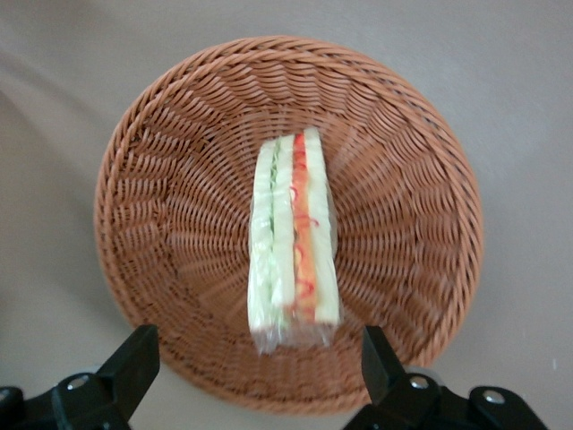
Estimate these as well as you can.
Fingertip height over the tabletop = 5.9 inches
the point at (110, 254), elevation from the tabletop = 2.2 inches
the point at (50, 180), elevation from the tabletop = 0.0 inches
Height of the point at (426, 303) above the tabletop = 1.5 inches
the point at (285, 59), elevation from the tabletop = 2.1 inches
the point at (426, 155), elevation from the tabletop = 1.6 inches
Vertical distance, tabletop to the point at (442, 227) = 1.4 inches
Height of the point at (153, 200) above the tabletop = 0.7 inches
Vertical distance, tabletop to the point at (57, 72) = 0.0 inches
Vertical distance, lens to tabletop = 11.4 inches
